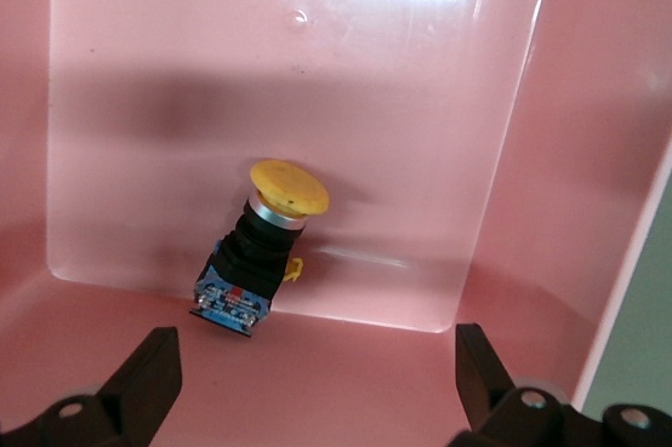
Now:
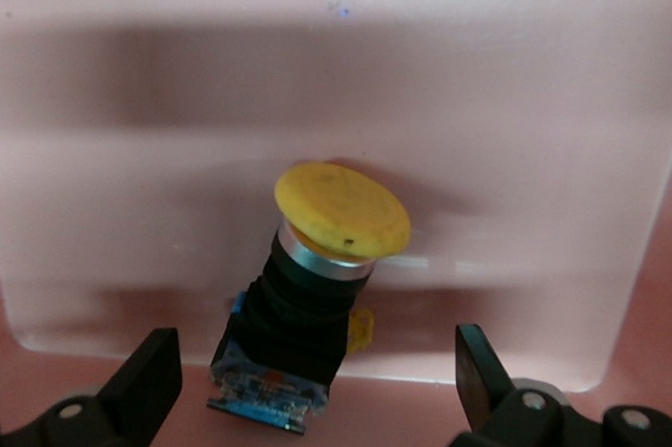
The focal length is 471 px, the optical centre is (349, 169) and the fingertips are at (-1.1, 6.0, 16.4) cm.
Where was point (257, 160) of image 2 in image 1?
[238, 157]
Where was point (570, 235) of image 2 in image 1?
[431, 221]
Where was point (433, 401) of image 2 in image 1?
[339, 330]
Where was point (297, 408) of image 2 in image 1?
[248, 317]
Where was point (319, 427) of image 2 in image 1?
[262, 335]
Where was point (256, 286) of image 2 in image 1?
[230, 235]
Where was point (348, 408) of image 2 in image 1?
[282, 330]
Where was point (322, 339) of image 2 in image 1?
[269, 268]
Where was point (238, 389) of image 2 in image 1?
[211, 300]
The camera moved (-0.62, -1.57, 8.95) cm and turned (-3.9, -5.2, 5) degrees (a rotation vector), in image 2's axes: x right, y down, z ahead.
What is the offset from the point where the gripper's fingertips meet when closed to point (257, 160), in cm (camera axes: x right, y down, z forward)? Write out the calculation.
Same point in image 1: (238, 157)
Lens distortion: small
With the camera's turn undone = (238, 157) rotated by (3.9, 5.2, -5) degrees = (280, 133)
Shift in y = 133 − 160 = -27 px
Pixels from centre = 133 − 169 = -36 px
Depth = (focal length × move down − pixels from centre × move ahead) / shift = (471 × (-1.57) − (-36) × 8.95) / (-27) = (-739.47 − (-322.2)) / (-27) = -417.27 / (-27) = 15.5 cm
Right of the camera = (x − centre x) × depth / focal length = (257 − 349) × 15.5 / 471 = -3.0 cm
Down from the camera = (y − centre y) × depth / focal length = (160 − 169) × 15.5 / 471 = -0.3 cm
Offset = (right, down, depth) − fingertips = (-3.0, -0.3, 15.5) − (-1.1, 6.0, 16.4) = (-1.9, -6.3, -0.9) cm
Would the fingertips close on that exact spot? no
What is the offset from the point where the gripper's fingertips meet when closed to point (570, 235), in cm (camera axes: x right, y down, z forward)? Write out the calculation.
Same point in image 1: (431, 221)
Lens distortion: small
With the camera's turn undone = (431, 221) rotated by (3.9, 5.2, -5) degrees = (478, 180)
Shift in x = 478 − 570 = -92 px
Pixels from centre = 478 − 349 = 129 px
Depth = (focal length × move right − pixels from centre × move ahead) / shift = (471 × (-0.62) − 129 × 8.95) / (-92) = (-292.02 − 1154.55) / (-92) = -1446.57 / (-92) = 15.7 cm
Right of the camera = (x − centre x) × depth / focal length = (570 − 349) × 15.7 / 471 = 7.4 cm
Down from the camera = (y − centre y) × depth / focal length = (235 − 169) × 15.7 / 471 = 2.2 cm
Offset = (right, down, depth) − fingertips = (7.4, 2.2, 15.7) − (-1.1, 6.0, 16.4) = (8.5, -3.8, -0.7) cm
Would the fingertips close on that exact spot? no
